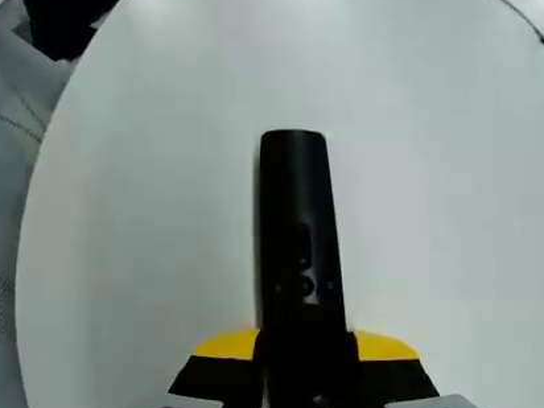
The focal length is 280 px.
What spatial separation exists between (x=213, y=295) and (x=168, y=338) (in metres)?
0.04

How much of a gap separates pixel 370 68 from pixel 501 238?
0.503 ft

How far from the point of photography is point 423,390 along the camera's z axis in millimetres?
58

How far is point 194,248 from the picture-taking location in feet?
0.48

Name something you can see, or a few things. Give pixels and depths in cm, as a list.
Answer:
- slim black plastic remote control [300, 252]: 12.0 cm
- white round table [435, 120]: 16.2 cm

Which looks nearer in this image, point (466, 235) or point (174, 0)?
point (466, 235)

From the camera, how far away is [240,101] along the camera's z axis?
18.1 cm

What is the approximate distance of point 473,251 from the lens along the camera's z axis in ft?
0.42

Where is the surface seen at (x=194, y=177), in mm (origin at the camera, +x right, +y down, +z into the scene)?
(-46, -15, 163)

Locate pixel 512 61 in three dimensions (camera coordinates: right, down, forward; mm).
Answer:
(253, -154, 185)

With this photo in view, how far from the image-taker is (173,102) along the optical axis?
189 millimetres

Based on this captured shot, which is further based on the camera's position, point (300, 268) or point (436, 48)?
point (436, 48)

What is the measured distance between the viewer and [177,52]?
0.21 metres

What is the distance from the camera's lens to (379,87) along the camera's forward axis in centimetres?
17.6

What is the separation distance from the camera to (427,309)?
0.12 m

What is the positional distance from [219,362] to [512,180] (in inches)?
8.03

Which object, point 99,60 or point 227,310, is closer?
point 227,310

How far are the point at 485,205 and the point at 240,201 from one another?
14.9cm
